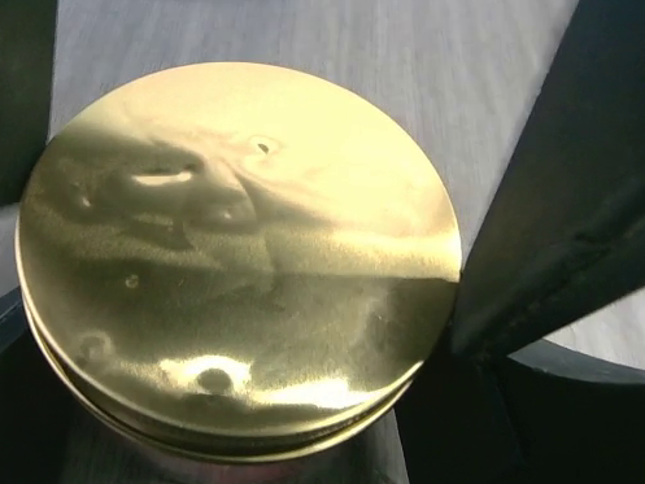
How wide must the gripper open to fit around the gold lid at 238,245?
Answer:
Approximately 7.7 centimetres
